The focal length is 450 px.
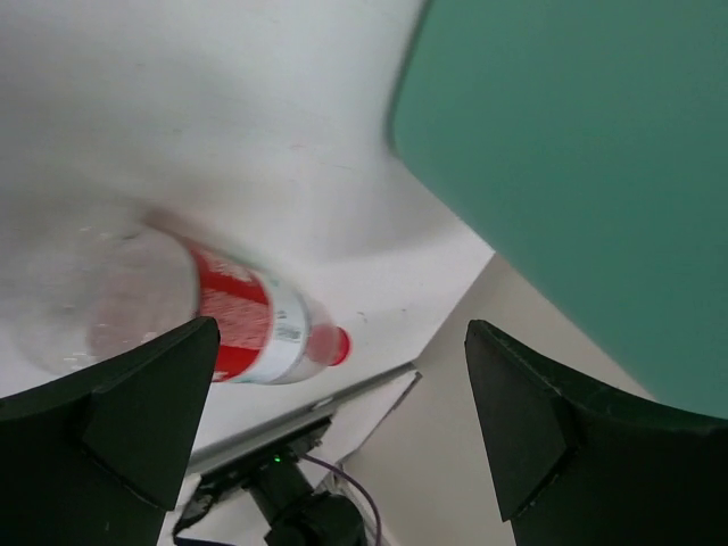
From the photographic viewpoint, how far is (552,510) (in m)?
0.08

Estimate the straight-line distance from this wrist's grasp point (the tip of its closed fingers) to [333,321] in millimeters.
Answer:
254

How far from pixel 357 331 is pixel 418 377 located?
0.33 m

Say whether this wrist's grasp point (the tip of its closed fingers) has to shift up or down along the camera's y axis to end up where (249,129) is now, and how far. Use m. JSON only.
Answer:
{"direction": "up", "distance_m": 0.084}

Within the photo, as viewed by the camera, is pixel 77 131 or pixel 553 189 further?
pixel 553 189

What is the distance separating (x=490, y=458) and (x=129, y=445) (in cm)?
9.1

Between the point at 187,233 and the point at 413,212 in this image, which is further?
the point at 413,212

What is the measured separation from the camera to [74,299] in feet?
0.67

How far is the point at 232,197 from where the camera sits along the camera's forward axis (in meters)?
0.22

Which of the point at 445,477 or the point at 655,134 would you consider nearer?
the point at 655,134

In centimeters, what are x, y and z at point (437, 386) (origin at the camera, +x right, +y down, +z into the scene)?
(13.3, 17.7, 72.6)

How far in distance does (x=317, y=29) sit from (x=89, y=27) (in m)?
0.09

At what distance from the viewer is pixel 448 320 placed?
70.0cm

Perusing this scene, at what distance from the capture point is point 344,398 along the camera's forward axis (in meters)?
0.57

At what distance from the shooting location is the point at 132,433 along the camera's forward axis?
96 mm

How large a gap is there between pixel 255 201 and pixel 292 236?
0.152 ft

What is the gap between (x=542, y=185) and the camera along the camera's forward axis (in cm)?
19.0

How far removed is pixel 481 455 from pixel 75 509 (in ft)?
2.29

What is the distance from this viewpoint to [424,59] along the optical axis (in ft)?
0.72

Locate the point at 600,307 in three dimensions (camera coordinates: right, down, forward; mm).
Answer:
(105, 13, 190)

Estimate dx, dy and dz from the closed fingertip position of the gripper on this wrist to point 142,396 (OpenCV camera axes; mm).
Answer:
(-43, 10, -49)

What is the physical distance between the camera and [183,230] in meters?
0.22

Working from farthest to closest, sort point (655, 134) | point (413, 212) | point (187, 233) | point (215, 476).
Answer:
1. point (215, 476)
2. point (413, 212)
3. point (187, 233)
4. point (655, 134)

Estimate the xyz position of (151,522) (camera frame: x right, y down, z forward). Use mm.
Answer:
(-48, 58, 105)

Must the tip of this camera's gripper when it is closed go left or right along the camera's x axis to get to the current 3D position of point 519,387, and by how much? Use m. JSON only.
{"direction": "right", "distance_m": 0.042}

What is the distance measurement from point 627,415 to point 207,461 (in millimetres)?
436

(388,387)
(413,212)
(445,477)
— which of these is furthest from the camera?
(445,477)
